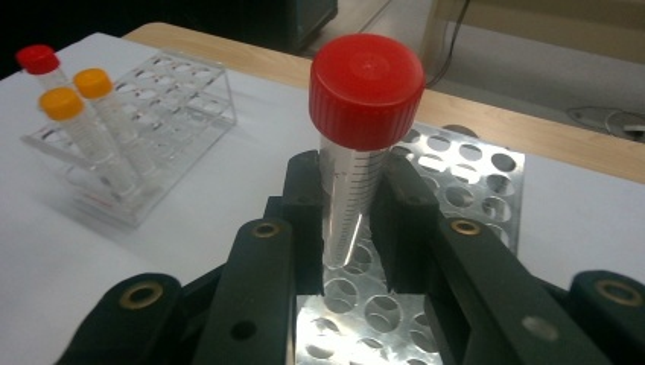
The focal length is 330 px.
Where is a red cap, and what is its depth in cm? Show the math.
Position in the image: (368, 78)
Edges: (363, 150), (369, 36)
Span in pixels = √((369 - 363)² + (150 - 36)²) = 114 px
Real span ≈ 2.0 cm
Depth = focal length · real span / span in pixels = 330 · 2.0 / 114 = 5.8 cm
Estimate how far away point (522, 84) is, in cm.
165.4
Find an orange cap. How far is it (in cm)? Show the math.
Position in the image: (61, 102)
Edges: (48, 91), (73, 116)
Span in pixels = √((73 - 48)² + (116 - 91)²) = 35 px
Real span ≈ 2.0 cm
Depth = focal length · real span / span in pixels = 330 · 2.0 / 35 = 18.9 cm
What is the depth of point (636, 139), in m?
1.385
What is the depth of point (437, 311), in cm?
7.4
